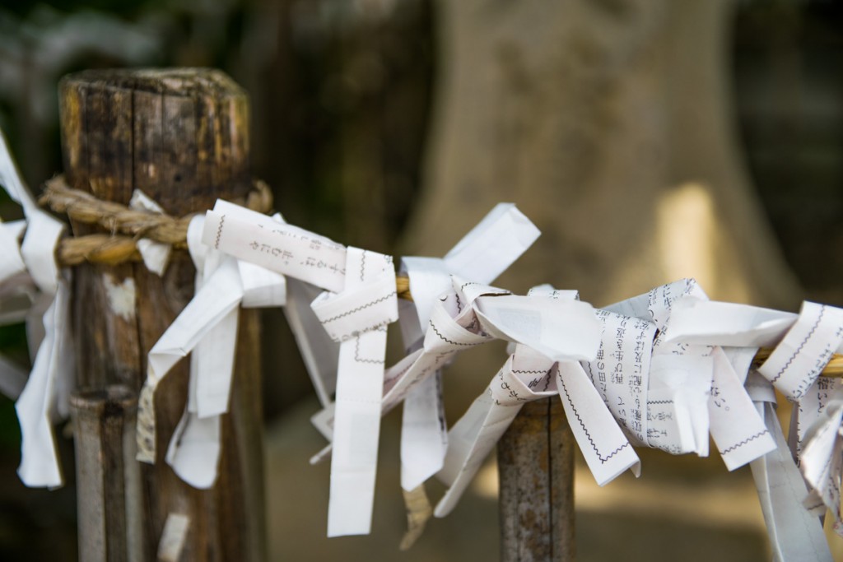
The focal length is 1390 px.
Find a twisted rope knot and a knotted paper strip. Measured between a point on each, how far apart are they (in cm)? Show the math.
Twisted rope knot: at (123, 224), depth ≈ 52.6 cm
Knotted paper strip: at (414, 324), depth ≈ 52.7 cm
Difference across the image ≈ 11.7 cm
Depth difference = 52.7 - 52.6 = 0.1 cm
Distance = √(difference across the image² + depth difference²) = √(11.7² + 0.1²) = 11.7 cm
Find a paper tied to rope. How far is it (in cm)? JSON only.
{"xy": [345, 326], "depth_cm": 50.6}
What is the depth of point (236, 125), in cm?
55.3
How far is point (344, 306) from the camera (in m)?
0.503
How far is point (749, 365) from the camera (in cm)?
47.2
